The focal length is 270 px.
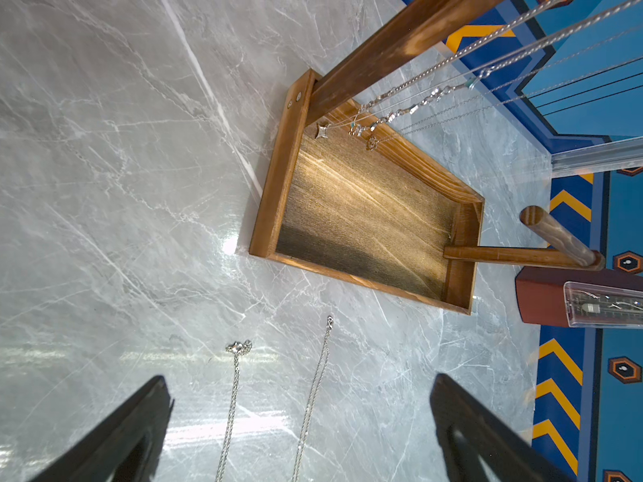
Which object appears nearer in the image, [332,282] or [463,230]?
[332,282]

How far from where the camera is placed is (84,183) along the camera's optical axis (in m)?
0.16

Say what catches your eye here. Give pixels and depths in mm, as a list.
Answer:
- tray (279, 176): 213 mm

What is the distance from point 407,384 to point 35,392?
1.162 ft

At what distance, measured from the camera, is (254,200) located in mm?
229

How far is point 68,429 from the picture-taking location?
159 mm

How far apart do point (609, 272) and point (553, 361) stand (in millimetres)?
272

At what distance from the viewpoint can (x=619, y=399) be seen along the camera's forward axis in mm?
569

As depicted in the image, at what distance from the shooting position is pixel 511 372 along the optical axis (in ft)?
1.74

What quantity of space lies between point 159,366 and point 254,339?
0.240 ft

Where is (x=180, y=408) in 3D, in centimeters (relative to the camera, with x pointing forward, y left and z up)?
(19.7, 10.6, -11.8)

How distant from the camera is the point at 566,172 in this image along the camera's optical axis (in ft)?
2.26

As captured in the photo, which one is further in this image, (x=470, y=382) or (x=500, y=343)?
(x=500, y=343)

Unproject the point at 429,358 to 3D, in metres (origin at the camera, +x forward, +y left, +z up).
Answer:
(0.379, -0.144, -0.149)

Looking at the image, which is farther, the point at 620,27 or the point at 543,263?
the point at 620,27

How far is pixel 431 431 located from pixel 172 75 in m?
0.48

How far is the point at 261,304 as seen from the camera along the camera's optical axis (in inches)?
9.19

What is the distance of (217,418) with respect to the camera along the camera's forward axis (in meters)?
0.21
